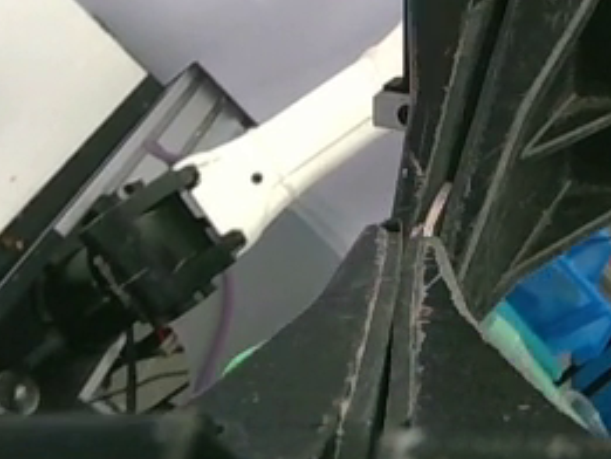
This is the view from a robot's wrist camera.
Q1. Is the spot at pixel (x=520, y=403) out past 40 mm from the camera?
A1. yep

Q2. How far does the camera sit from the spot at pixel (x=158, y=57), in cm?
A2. 85

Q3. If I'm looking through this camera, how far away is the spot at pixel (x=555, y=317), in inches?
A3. 44

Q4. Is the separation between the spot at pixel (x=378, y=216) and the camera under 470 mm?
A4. nope

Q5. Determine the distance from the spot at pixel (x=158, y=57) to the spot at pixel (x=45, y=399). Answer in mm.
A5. 360

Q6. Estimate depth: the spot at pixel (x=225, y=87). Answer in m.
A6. 0.87

